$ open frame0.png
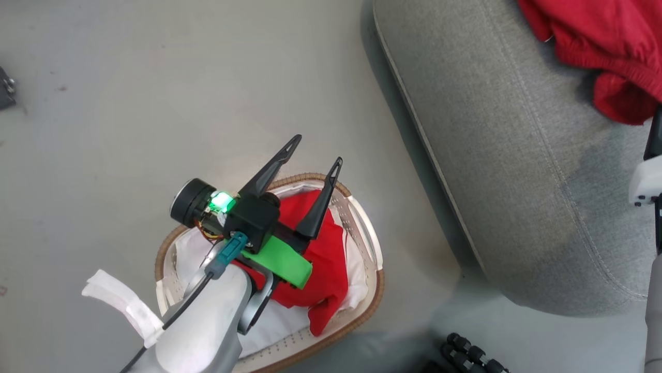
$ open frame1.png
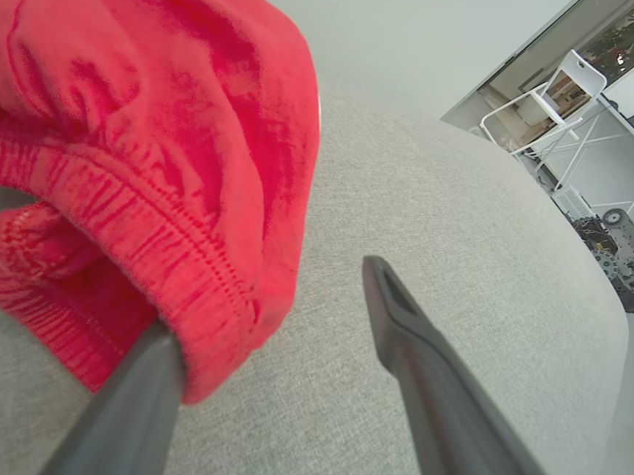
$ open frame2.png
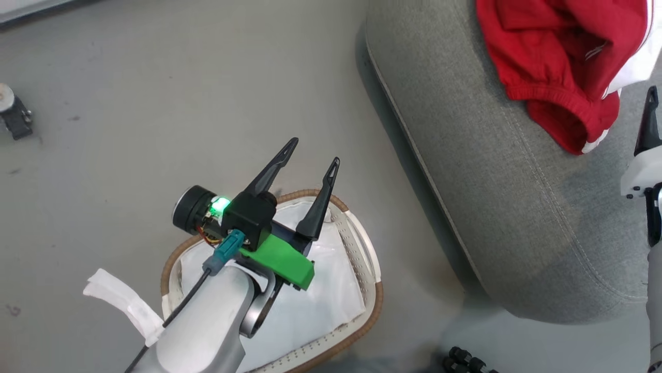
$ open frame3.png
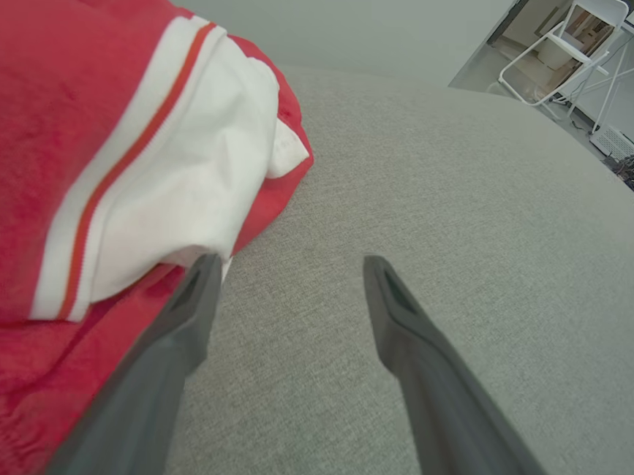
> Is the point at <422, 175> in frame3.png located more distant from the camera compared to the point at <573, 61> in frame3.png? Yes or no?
no
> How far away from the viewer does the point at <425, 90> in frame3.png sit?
Maybe 503 millimeters.
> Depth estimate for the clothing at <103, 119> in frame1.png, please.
About 83 millimeters from the camera.
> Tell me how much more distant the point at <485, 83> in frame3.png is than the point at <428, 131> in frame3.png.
By about 2283 millimeters.
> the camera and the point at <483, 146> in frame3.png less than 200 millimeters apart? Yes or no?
no
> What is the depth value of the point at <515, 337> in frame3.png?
I'd say 247 millimeters.
